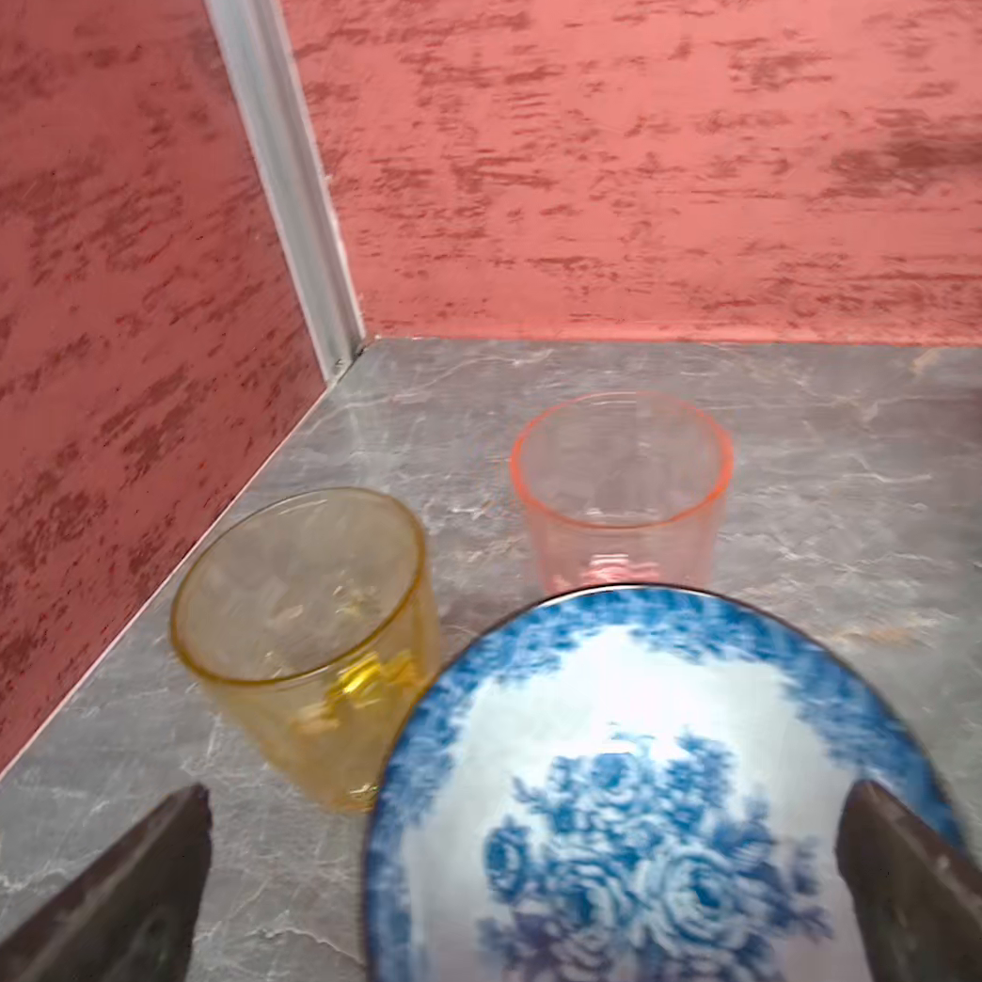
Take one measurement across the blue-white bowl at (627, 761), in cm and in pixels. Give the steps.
Real span ≈ 11.3 cm
Edge pixels: (376, 805), (949, 805)
Span in the image = 949 − 376 = 573 px
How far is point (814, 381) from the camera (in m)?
0.43
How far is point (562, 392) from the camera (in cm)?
45.3
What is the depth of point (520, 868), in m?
0.16
